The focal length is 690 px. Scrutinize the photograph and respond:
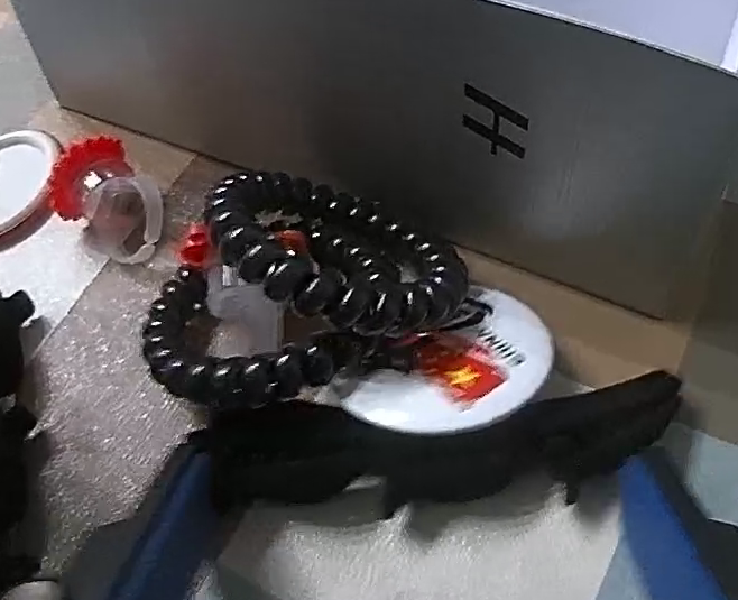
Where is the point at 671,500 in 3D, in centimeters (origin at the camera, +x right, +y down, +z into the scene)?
(4.5, 3.0, 9.3)

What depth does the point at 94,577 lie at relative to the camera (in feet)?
0.256

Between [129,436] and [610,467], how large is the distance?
0.094 m

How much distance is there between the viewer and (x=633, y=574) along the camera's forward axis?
0.111 m

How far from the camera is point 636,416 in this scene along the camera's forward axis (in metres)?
0.118

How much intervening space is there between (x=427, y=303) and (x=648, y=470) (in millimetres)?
47

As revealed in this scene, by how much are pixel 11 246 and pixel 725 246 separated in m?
0.179

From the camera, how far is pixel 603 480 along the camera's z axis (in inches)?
4.77

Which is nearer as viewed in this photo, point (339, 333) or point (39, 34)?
point (339, 333)

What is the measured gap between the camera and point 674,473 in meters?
0.101

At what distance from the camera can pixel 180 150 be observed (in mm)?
177

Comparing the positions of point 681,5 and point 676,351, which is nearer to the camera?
point 676,351

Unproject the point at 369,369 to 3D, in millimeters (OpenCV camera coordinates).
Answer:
(0, 13, 124)

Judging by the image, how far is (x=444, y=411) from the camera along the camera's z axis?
0.381ft

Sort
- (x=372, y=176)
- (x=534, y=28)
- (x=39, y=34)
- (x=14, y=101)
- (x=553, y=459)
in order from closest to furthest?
(x=534, y=28)
(x=553, y=459)
(x=372, y=176)
(x=39, y=34)
(x=14, y=101)

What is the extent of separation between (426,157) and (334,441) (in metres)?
0.056

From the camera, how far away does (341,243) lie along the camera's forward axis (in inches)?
5.27

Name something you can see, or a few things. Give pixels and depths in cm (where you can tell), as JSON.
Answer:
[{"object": "black coil hair ties", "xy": [314, 293]}, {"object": "silver box", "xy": [381, 80], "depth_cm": 11.9}, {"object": "flag badge", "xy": [471, 366], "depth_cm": 12.2}]
